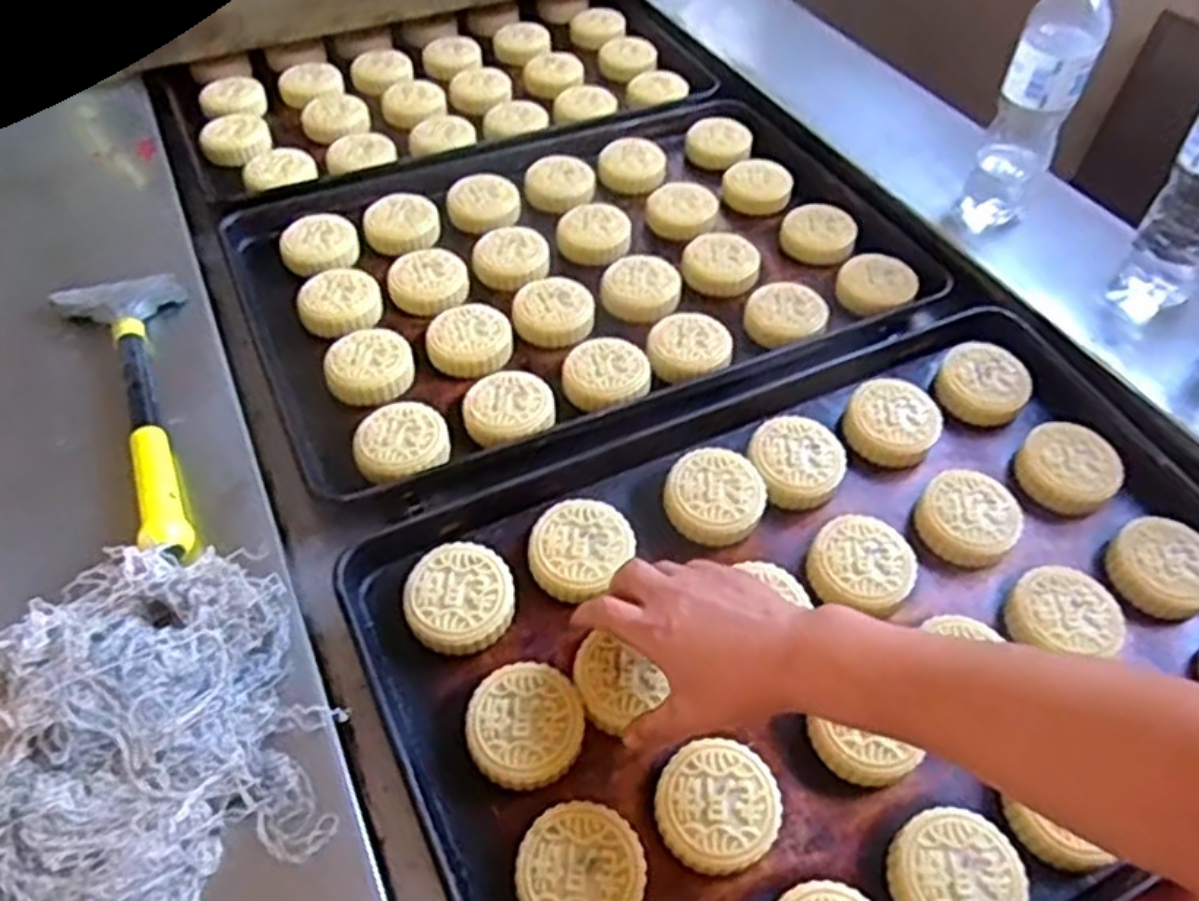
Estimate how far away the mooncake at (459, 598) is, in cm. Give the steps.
Edge pixels: (458, 541), (458, 656)
Actual size ≈ 7.6 cm
Size in pixels = 656 − 541 = 115 px
Focal length ≈ 890 px
Depth = focal length × actual size ÷ size in pixels = 890 × 7.6 ÷ 115 = 58.8 cm
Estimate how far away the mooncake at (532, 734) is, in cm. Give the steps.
Edge pixels: (525, 661), (525, 790)
Actual size ≈ 7.8 cm
Size in pixels = 790 − 661 = 129 px
Depth = focal length × actual size ÷ size in pixels = 890 × 7.8 ÷ 129 = 53.8 cm
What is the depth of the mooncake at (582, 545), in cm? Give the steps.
Edge pixels: (526, 550), (636, 550)
Actual size ≈ 7.6 cm
Size in pixels = 636 − 526 = 110 px
Depth = focal length × actual size ÷ size in pixels = 890 × 7.6 ÷ 110 = 61.5 cm
